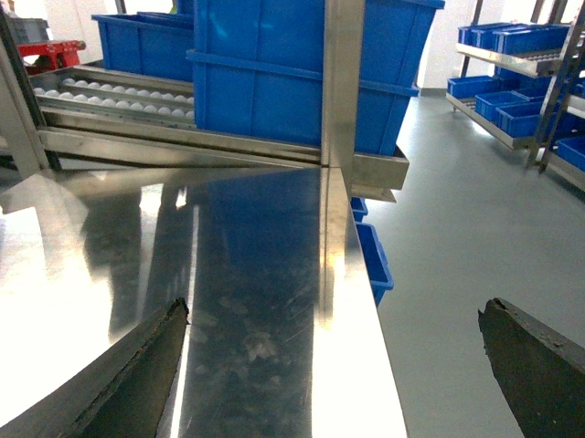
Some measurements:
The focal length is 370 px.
[request] Now find how far point [270, 150] is from the table located at [248, 275].
[reply] 16.0 inches.
[request] Now find how far point [230, 115] is from point [149, 414].
[reply] 31.0 inches.
[request] Now find how far point [106, 77] is from point [88, 137].
[reply] 20.4 inches.
[request] Now find how far point [307, 100] is from point [502, 307].
[reply] 29.4 inches.
[request] What distance separates the table located at [248, 275] from the camera?
[reply] 17.7 inches.
[request] Estimate how far from the lens point [307, 100] is.
[reply] 30.6 inches.
[request] Estimate the distance from the camera to point [502, 307].
[reply] 3.5 inches.
